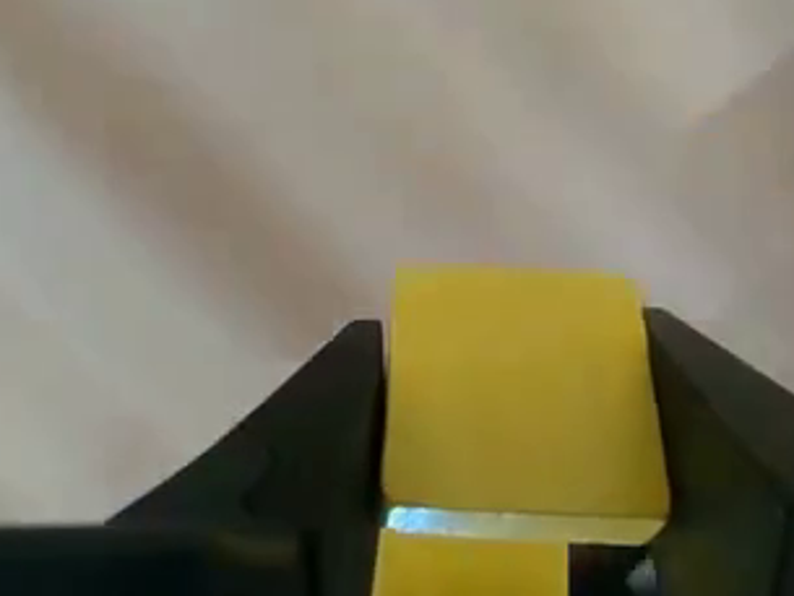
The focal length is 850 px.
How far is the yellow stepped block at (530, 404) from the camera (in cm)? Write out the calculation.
True size ≈ 2.8 cm
Opposite edges: (388, 398), (653, 410)
Size in pixels = sqrt((653 - 388)^2 + (410 - 398)^2) = 265 px
Distance = focal length * true size / size in pixels = 850 * 2.8 / 265 = 9.0 cm
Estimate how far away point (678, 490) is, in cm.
8.1
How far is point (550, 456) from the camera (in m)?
0.086
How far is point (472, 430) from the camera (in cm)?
8.8
